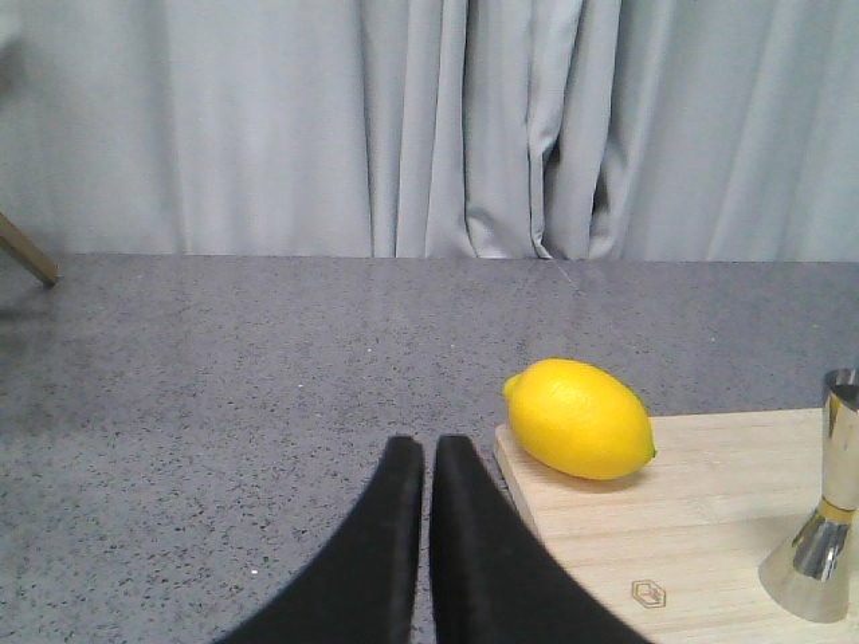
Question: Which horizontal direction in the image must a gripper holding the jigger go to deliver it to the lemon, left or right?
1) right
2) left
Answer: 2

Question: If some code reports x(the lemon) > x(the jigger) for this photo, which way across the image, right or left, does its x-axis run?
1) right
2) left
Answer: 2

